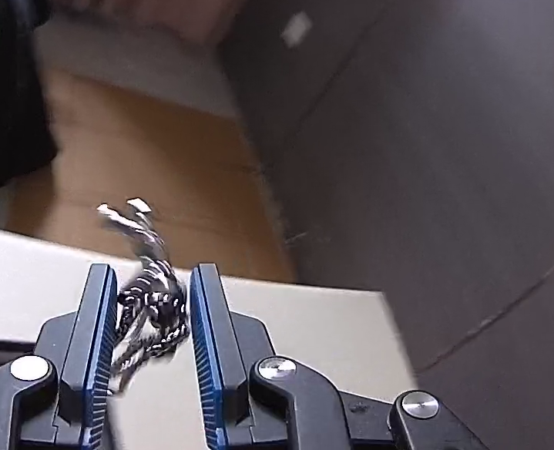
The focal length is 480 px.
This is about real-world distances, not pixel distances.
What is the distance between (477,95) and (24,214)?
2.979ft

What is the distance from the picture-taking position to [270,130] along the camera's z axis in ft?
4.52

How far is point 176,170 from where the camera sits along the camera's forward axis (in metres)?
1.19

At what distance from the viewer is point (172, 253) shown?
3.289ft

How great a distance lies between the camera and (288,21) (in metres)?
1.37

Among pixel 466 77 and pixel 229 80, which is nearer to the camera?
pixel 466 77

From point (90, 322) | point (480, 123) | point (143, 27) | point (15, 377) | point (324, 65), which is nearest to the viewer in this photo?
point (15, 377)

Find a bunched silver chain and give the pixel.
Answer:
[147,317]

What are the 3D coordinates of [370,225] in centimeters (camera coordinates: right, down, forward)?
(20.3, 0.5, 102.0)

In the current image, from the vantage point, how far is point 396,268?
944mm

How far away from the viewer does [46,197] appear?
884mm

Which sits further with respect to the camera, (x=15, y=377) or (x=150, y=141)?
(x=150, y=141)

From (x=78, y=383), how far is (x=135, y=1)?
162.0cm

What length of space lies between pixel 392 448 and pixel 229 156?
1.31 metres

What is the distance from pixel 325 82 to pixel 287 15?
334 mm

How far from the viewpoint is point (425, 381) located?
83.0cm

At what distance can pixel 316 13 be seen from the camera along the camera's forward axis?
1.27m

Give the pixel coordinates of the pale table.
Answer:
[307,353]

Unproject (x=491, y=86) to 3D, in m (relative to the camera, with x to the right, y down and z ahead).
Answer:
(0.421, -0.236, 0.809)
